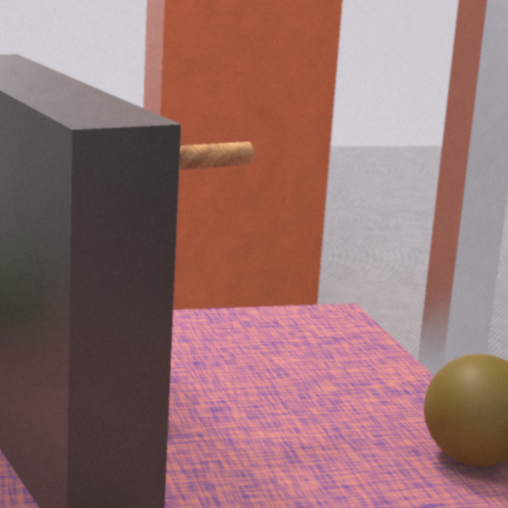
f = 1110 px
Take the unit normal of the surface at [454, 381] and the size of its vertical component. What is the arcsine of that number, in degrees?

42

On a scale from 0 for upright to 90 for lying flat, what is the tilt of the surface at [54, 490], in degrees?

0

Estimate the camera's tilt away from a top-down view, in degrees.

73

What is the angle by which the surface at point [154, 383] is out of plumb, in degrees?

0

